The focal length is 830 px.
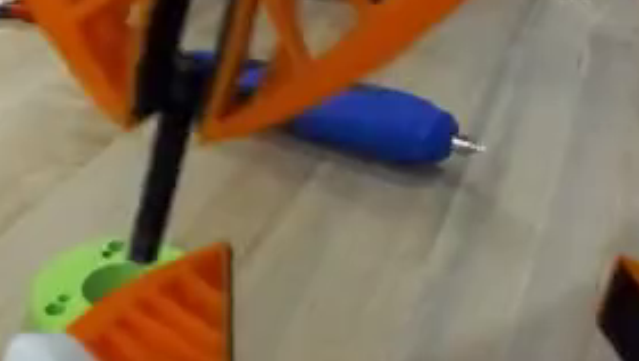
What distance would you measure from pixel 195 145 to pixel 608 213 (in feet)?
0.88

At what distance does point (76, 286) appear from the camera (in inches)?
15.68

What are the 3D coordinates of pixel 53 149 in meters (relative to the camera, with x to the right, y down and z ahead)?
(-0.179, -0.021, 0.546)

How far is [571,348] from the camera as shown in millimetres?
431

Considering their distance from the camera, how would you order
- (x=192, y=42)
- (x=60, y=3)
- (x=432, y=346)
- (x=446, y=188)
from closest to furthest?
(x=60, y=3), (x=432, y=346), (x=446, y=188), (x=192, y=42)

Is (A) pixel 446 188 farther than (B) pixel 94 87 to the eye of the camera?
Yes

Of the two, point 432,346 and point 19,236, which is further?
point 19,236

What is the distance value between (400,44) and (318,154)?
0.45 meters

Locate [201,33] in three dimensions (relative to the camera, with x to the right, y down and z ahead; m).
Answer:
(-0.104, -0.129, 0.735)

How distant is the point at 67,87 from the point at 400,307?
328 millimetres

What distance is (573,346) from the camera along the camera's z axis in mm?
432

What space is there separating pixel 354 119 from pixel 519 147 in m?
0.13

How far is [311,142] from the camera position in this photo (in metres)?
0.58

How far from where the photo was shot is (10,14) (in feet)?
2.40

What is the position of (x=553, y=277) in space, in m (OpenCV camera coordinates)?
(0.129, 0.055, 0.480)

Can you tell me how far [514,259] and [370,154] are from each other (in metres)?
0.12

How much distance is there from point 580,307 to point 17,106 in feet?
1.33

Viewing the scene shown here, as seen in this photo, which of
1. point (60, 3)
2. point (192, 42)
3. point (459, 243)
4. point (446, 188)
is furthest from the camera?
point (192, 42)

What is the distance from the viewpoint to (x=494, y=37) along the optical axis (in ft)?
2.55

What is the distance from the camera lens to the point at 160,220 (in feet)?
0.46

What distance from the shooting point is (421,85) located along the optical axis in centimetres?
67.9

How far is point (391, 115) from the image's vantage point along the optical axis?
0.55 m
